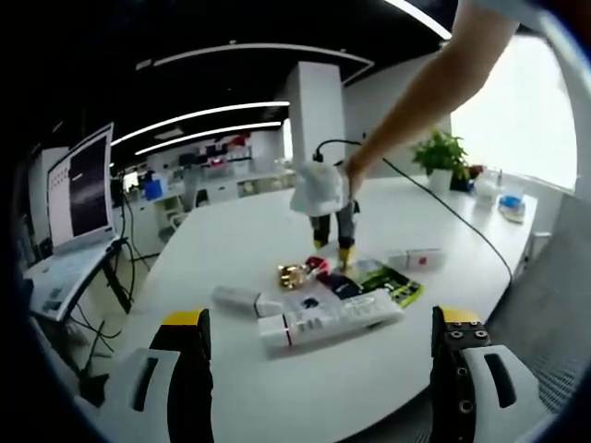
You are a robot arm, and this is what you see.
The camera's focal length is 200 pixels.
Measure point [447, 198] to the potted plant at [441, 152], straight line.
approximately 26.7cm
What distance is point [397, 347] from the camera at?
approximately 18.6cm
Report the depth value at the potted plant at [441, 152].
approximately 83.3cm
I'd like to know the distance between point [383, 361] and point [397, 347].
approximately 2.7cm
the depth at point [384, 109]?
approximately 244.0cm
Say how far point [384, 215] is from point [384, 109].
approximately 265.4cm
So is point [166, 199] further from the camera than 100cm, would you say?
yes
